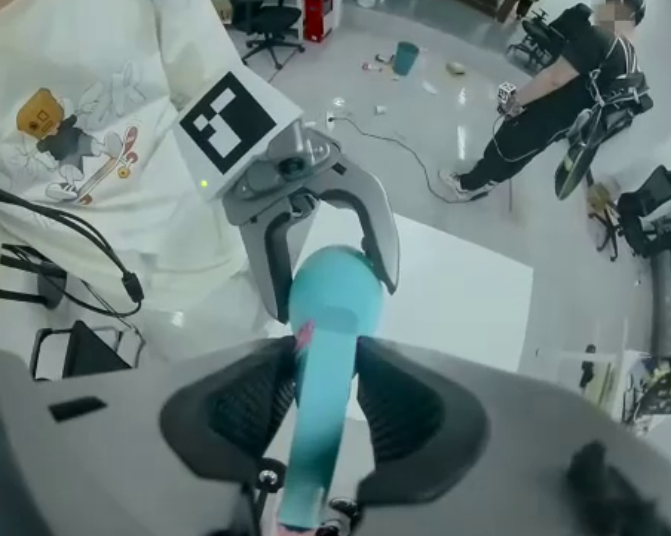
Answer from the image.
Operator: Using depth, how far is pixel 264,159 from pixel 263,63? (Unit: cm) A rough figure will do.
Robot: 245 cm
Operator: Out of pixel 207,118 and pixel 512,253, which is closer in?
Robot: pixel 207,118
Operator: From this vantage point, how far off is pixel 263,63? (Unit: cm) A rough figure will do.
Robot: 156 cm
